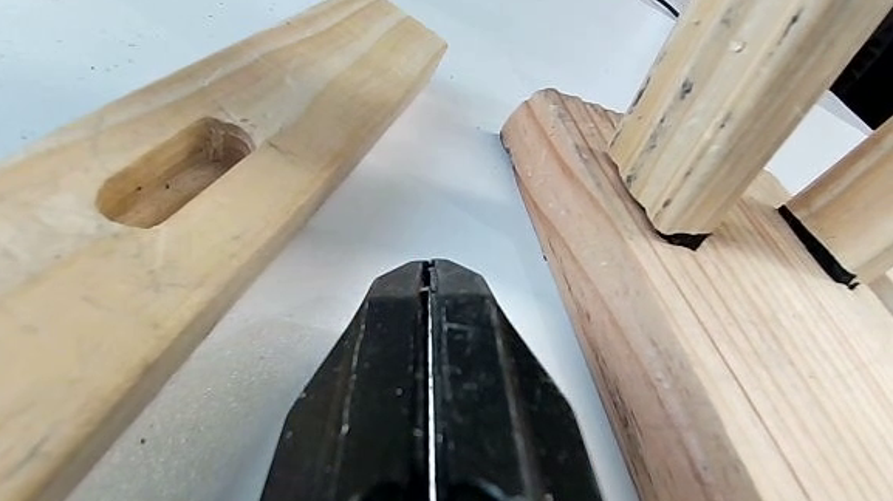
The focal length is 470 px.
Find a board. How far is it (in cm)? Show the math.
Location: (71, 271)
Edges: (4, 163), (203, 336)
Span in pixels = sqrt((203 - 4)**2 + (336 - 163)**2) = 264 px
Actual span ~ 3.9 cm
Distance = focal length * actual span / span in pixels = 470 * 3.9 / 264 = 6.9 cm
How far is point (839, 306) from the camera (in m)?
0.153
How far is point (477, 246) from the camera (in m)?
0.134
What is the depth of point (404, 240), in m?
0.122
